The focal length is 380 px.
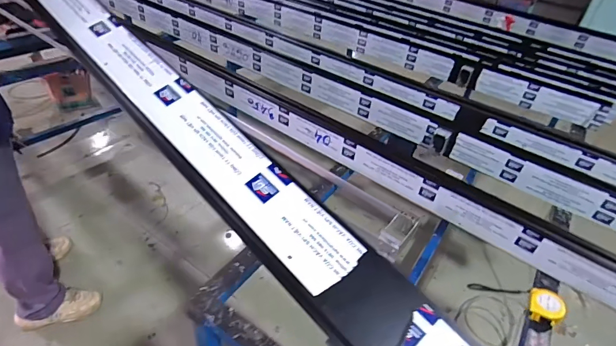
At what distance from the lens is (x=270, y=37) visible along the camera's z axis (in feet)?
5.411

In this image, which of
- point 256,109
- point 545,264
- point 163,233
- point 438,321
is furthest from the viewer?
point 163,233

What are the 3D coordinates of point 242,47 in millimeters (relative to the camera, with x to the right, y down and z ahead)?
(-270, -516, 1553)

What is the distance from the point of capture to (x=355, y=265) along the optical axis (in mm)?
458

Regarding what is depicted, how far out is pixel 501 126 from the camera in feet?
4.026

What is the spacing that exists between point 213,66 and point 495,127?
1001 millimetres

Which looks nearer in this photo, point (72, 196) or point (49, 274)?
point (49, 274)

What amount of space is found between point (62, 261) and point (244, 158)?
1.628 m

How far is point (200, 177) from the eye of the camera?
54.7 cm

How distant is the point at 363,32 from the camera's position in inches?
70.79

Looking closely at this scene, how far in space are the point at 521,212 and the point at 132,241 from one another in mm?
1705

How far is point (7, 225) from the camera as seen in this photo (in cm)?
123.8

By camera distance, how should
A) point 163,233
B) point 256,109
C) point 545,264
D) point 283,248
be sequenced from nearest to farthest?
point 283,248 < point 545,264 < point 256,109 < point 163,233

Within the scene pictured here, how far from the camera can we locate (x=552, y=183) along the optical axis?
1054 mm

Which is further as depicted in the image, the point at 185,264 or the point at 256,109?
the point at 185,264

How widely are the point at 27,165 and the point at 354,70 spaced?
202.5cm

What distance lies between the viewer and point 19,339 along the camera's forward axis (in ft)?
4.768

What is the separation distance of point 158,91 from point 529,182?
101.6 cm

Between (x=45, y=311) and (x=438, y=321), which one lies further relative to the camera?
(x=45, y=311)

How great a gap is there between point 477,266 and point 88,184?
213.7 centimetres

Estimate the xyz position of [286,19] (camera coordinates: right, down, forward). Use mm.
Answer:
(-113, -810, 1998)

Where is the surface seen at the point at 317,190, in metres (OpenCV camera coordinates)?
(0.025, 0.046, 1.036)

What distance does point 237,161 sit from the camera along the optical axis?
1.806 feet
